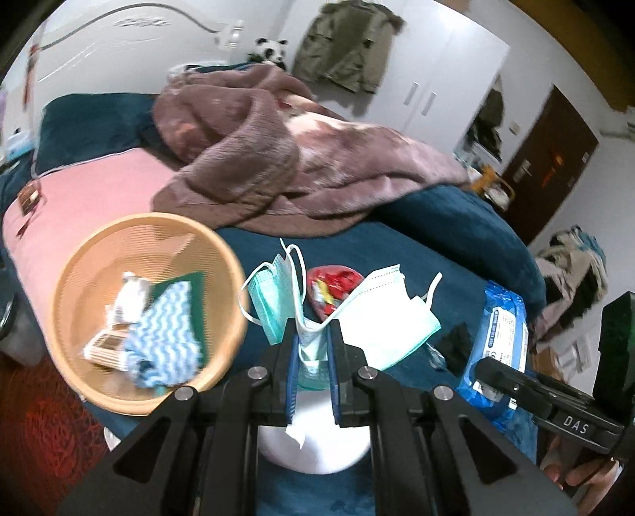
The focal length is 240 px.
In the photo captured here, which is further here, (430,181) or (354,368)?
(430,181)

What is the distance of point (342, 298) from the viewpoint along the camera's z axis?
1.414ft

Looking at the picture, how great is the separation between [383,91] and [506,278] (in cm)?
140.5

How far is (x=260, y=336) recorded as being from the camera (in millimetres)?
354

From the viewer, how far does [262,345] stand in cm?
34.4

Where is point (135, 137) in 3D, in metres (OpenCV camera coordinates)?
(-0.611, -0.427, 0.567)

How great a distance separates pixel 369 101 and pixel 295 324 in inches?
70.37

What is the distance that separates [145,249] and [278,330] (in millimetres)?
314

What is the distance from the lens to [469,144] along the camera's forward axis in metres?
1.403

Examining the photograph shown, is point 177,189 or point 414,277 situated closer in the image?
point 177,189

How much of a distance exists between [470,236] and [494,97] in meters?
1.338

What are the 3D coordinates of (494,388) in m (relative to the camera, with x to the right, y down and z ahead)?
(0.124, 0.087, 0.121)

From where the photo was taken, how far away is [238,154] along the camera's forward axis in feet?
1.298

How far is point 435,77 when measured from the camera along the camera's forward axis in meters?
1.125

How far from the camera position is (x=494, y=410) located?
4.70 inches

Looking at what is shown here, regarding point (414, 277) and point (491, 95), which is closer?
point (414, 277)

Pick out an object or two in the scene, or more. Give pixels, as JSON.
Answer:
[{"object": "basket", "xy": [79, 278]}]

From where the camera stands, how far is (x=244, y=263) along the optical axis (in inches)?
17.54
